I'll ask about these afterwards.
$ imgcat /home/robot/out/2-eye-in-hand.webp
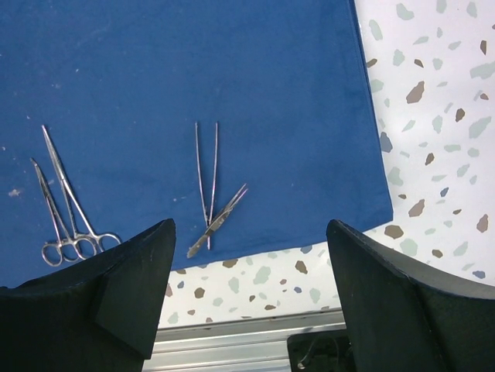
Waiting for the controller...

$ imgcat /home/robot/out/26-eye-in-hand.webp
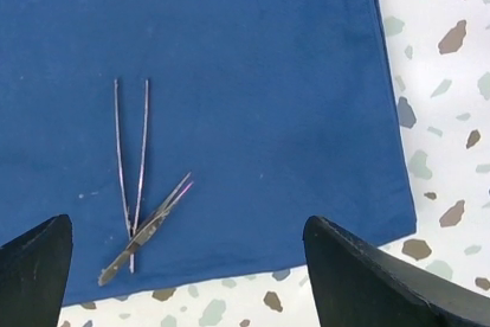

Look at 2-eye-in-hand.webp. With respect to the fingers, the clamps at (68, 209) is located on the left.
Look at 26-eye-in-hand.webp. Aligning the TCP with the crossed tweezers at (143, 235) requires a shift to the left.
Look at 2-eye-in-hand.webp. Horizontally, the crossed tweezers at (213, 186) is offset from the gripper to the left.
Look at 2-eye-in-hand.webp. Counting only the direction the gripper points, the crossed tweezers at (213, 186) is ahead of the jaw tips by 123 mm.
